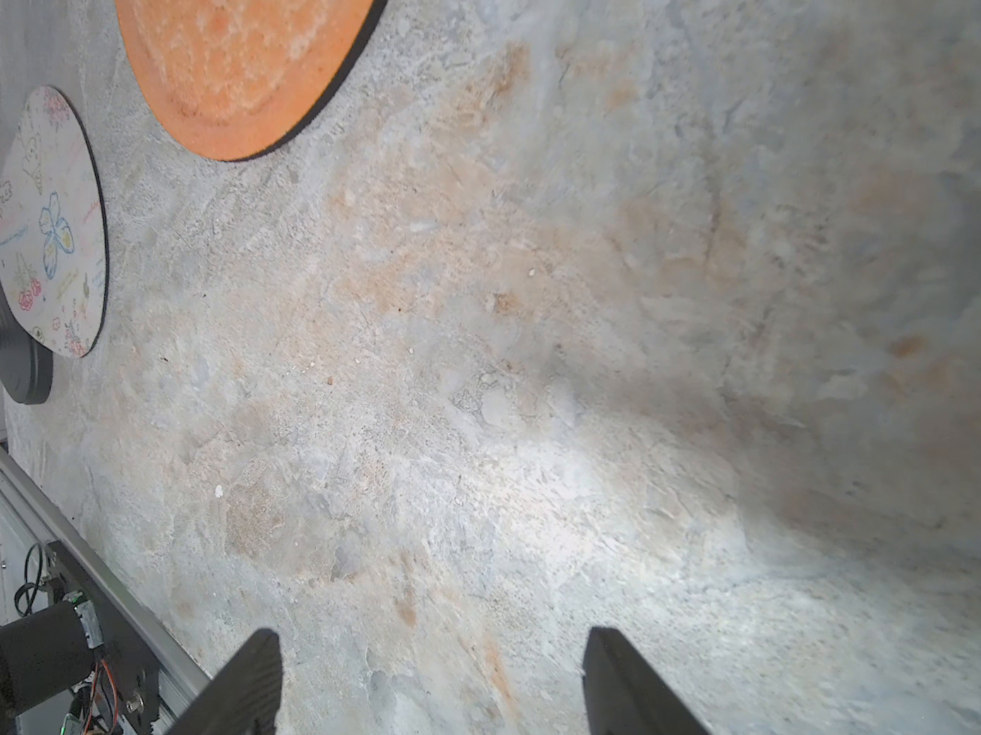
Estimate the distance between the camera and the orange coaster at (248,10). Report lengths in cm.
20.3 centimeters.
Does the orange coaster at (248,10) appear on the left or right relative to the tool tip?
Left.
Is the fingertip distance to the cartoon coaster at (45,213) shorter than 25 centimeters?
No.
